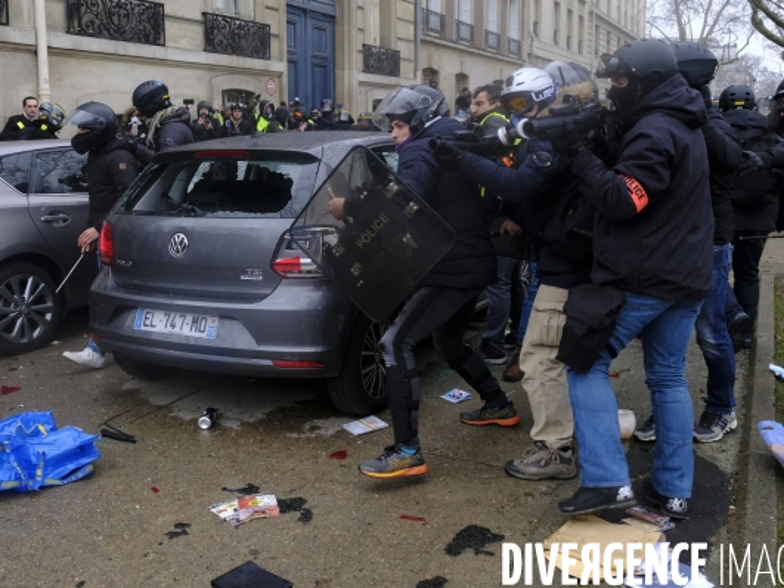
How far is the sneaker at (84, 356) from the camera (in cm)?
584.8
